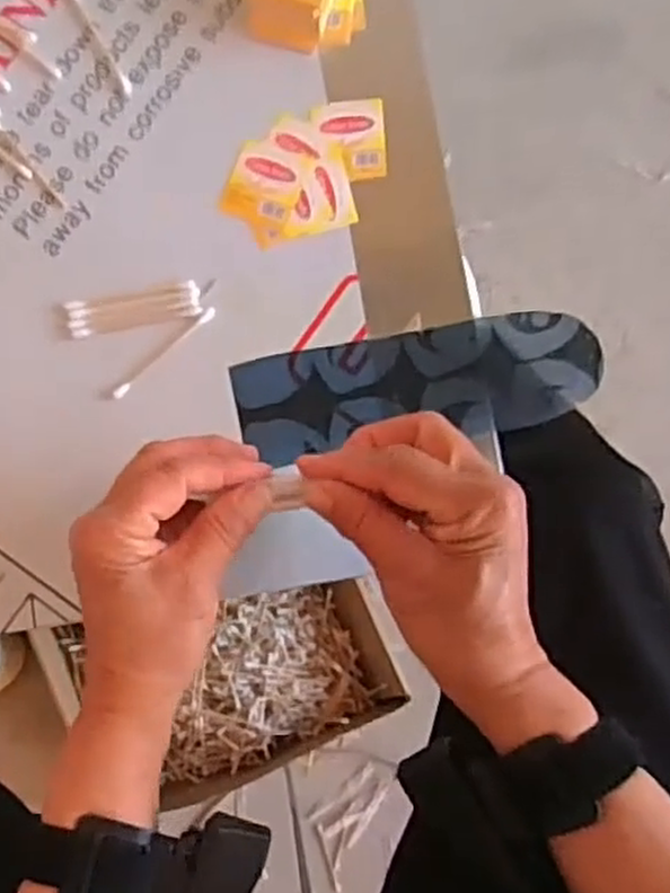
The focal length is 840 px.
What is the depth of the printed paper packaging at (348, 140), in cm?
45.8
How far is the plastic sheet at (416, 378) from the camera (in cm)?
45.1
